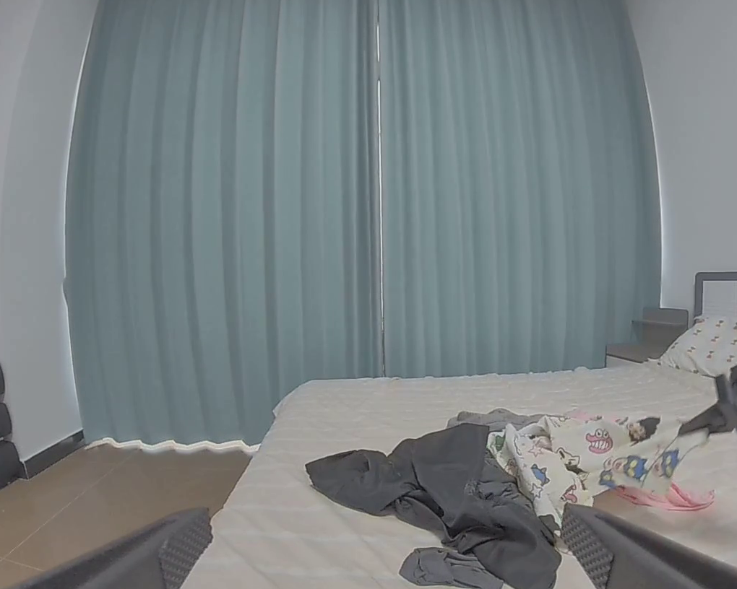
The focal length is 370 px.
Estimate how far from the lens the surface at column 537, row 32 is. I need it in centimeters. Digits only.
180.2
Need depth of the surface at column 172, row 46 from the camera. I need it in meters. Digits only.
1.697
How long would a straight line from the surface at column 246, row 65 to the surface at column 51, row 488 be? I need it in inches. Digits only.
87.5
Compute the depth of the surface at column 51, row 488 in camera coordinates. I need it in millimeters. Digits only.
1242
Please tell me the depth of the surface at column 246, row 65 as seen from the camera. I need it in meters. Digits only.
1.717
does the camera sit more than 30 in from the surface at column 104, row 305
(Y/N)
Y
